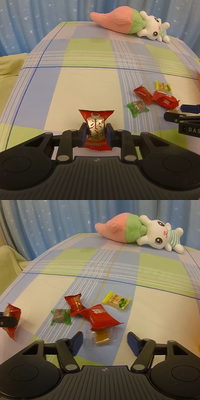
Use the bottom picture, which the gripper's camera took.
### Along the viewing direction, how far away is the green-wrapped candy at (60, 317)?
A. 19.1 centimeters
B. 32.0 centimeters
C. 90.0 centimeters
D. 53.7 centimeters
A

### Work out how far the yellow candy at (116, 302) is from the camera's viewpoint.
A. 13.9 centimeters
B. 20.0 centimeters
B

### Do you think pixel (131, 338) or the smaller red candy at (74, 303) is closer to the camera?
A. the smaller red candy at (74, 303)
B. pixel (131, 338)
B

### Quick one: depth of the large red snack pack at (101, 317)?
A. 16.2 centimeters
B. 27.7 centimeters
A

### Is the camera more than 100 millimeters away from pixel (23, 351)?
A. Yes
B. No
B

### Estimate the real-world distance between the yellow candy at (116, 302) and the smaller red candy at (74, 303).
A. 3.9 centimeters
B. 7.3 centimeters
B

